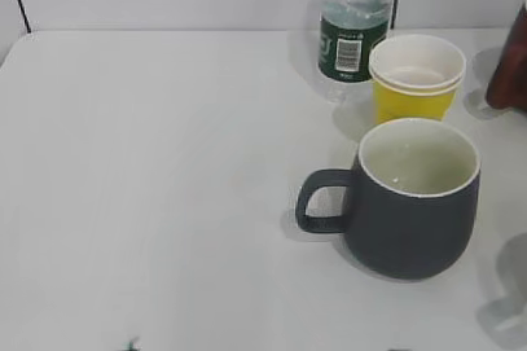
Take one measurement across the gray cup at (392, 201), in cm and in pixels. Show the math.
Real span ~ 10.8 cm
Endpoints: (357, 261), (440, 122)
Span in the image = sqrt((440 - 357)**2 + (261 - 122)**2) = 162 px
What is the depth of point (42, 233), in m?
0.48
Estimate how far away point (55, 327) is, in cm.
42.0
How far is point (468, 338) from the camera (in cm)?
40.6
